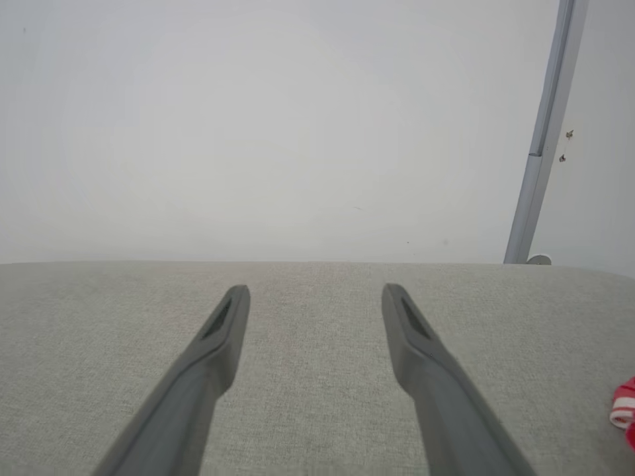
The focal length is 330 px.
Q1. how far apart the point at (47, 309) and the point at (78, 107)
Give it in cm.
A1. ~33.0 cm

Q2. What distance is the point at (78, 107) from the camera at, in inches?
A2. About 19.5 in from the camera.

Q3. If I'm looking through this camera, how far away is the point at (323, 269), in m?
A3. The point at (323, 269) sits about 0.402 m away.

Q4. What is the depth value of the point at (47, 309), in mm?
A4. About 360 mm from the camera.

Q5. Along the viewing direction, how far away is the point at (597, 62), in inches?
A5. Somewhere near 17.3 in.

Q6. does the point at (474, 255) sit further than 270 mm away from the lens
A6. yes

